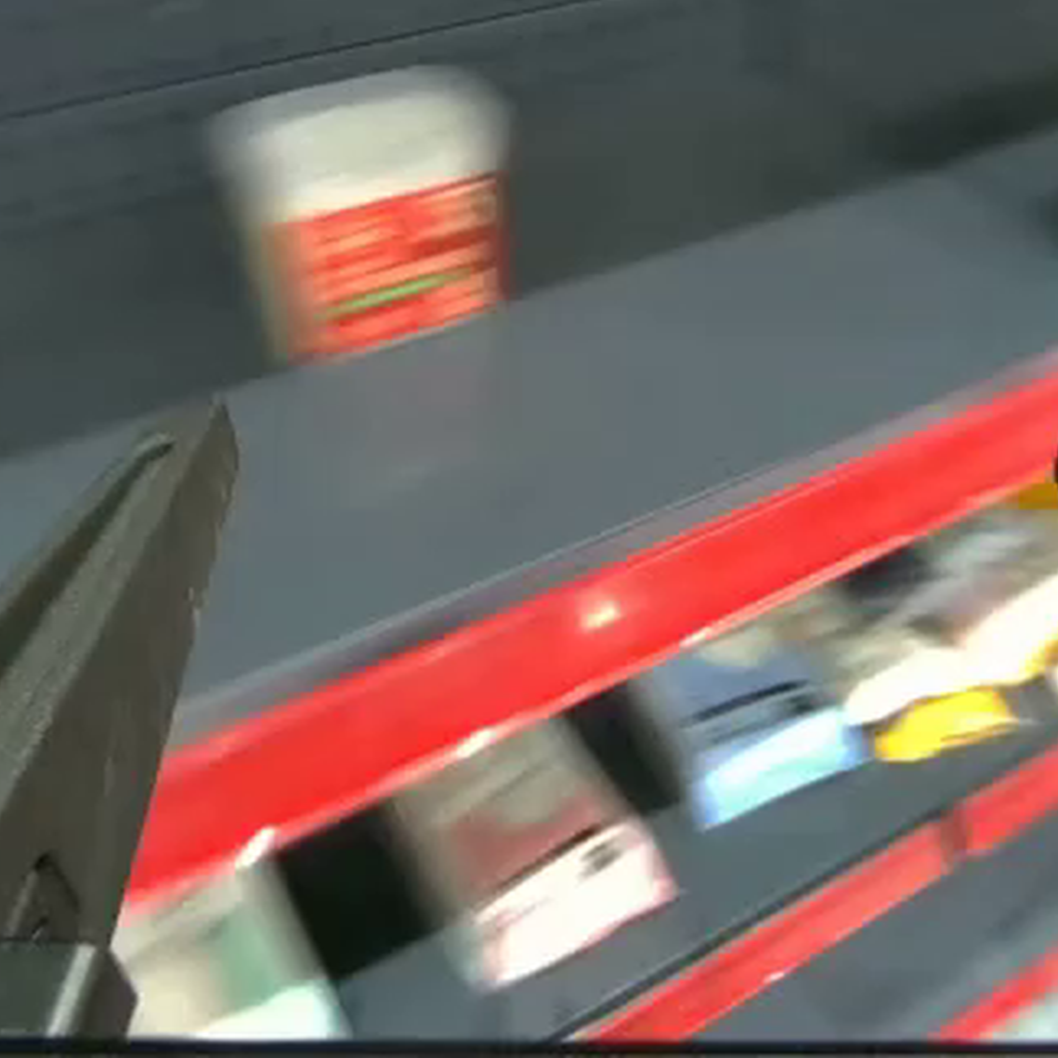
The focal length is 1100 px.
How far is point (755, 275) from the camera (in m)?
0.425
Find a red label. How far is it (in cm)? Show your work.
Position in the image: (390, 259)
Endpoints: (289, 295), (499, 244)
Apparent size = √((499 − 289)² + (295 − 244)²) = 216 px
Actual size ≈ 7.6 cm
Distance from the camera = focal length × actual size ÷ apparent size = 1100 × 7.6 ÷ 216 = 38.7 cm
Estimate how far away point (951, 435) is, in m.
0.373
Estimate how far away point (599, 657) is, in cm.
34.2
